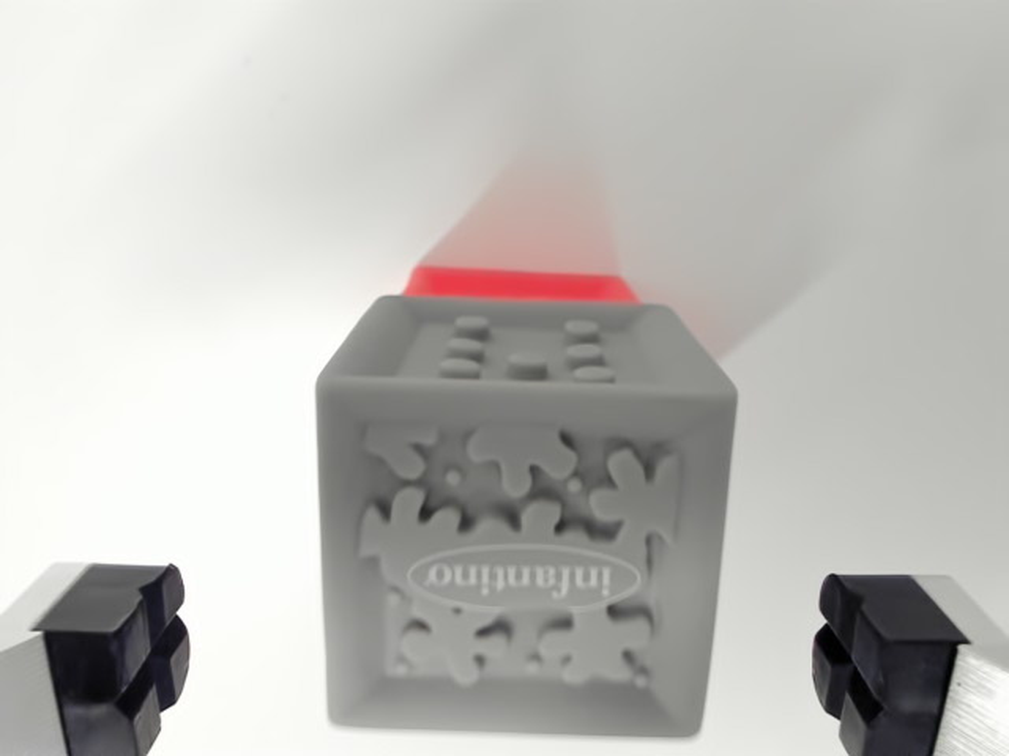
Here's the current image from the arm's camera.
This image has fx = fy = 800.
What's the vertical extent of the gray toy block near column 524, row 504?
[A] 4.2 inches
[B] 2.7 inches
A
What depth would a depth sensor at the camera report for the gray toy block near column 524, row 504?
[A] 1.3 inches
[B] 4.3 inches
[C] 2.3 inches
B
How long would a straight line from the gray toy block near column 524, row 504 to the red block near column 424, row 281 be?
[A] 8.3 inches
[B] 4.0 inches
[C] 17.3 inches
B
